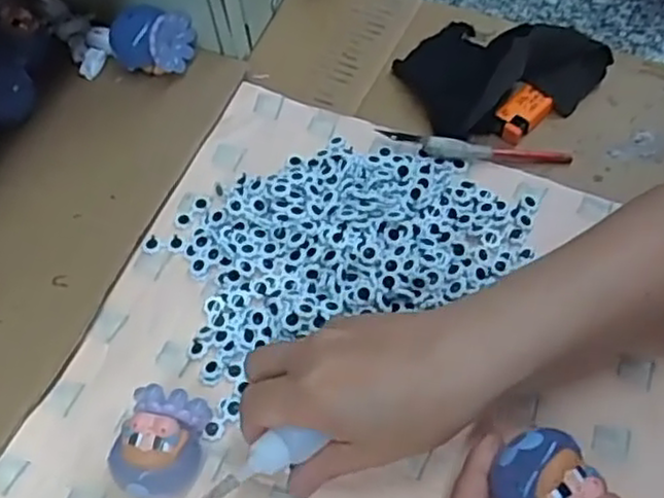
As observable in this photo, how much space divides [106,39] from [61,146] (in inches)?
3.24

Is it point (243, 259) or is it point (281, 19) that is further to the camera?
point (281, 19)

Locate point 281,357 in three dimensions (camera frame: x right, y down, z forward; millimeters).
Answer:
(-23, 50, 334)

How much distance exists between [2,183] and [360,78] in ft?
0.787

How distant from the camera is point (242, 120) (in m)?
0.482

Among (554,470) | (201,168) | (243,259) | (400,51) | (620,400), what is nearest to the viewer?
(554,470)

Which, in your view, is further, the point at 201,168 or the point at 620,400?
the point at 201,168

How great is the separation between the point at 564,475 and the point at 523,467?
0.016m

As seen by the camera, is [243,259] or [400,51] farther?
[400,51]

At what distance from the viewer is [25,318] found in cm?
39.9

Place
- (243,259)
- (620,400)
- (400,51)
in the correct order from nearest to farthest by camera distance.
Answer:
(620,400), (243,259), (400,51)

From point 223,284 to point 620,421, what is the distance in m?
0.221

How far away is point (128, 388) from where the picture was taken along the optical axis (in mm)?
386

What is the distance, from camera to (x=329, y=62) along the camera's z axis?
1.658 feet

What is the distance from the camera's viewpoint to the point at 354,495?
13.81 inches

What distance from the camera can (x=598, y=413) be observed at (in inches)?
14.35

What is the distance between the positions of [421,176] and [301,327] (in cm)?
12.2

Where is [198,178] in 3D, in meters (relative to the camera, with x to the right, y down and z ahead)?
(-0.083, -0.044, 0.459)

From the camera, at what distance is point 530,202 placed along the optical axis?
16.98 inches

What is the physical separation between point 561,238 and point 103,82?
0.311 metres

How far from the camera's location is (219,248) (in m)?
0.423

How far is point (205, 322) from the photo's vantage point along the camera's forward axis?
403 mm

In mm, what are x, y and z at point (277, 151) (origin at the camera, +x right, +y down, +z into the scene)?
(-35, -62, 471)
